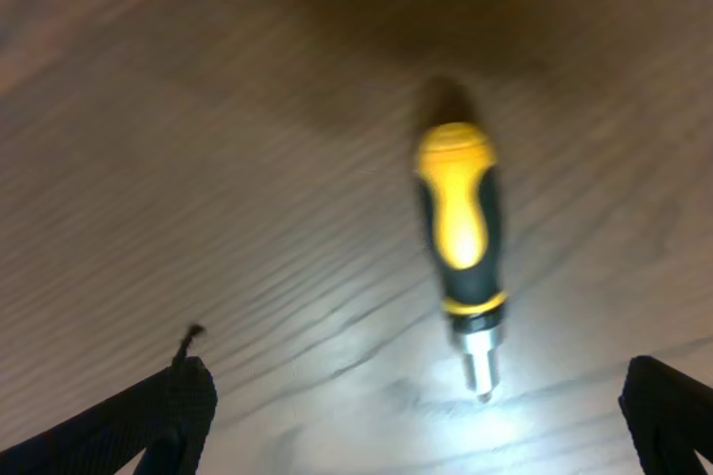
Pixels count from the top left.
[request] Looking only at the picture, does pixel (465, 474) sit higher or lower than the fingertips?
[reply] lower
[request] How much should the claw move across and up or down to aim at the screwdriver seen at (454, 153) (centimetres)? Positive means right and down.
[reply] +1.3, -3.7
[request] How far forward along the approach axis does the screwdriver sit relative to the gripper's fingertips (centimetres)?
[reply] 6.7
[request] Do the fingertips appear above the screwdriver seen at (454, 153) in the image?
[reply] no
